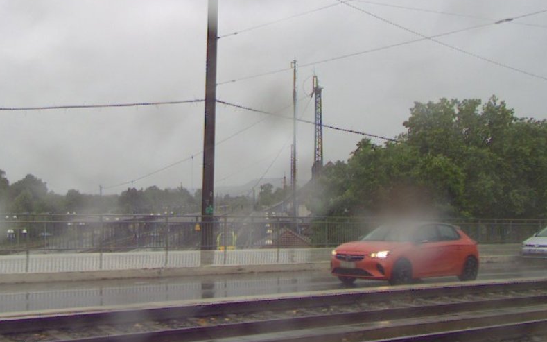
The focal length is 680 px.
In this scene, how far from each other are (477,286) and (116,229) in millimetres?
12782

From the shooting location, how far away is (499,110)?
85097mm

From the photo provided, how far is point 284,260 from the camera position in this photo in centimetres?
2123

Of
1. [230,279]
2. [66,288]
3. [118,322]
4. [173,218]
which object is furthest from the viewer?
[173,218]

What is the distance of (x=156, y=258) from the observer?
1857cm

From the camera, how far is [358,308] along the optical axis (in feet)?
29.9

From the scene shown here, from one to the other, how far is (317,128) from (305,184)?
10.9 m

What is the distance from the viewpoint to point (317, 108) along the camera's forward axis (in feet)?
172

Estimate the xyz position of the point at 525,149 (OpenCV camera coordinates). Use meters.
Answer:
(27.61, -2.18, 83.80)

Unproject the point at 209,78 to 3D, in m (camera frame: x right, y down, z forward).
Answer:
(-2.44, -3.30, 25.56)

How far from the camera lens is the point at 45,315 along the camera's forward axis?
779cm

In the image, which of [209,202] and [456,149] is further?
[456,149]

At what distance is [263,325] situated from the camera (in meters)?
8.00

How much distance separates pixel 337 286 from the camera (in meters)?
12.4

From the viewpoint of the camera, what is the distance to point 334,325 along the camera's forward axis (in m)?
7.55

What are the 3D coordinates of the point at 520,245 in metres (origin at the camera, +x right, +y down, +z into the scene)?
(9.22, 2.77, 28.33)

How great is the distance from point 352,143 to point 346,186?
457 centimetres

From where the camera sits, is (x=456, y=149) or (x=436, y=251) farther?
(x=456, y=149)

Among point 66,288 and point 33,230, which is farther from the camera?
point 33,230

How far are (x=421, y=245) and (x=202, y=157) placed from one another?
35.9 ft

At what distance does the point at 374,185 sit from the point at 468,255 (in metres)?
20.6

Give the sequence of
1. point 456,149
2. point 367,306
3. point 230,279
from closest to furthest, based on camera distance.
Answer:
point 367,306 < point 230,279 < point 456,149

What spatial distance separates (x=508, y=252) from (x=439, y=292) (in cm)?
1779
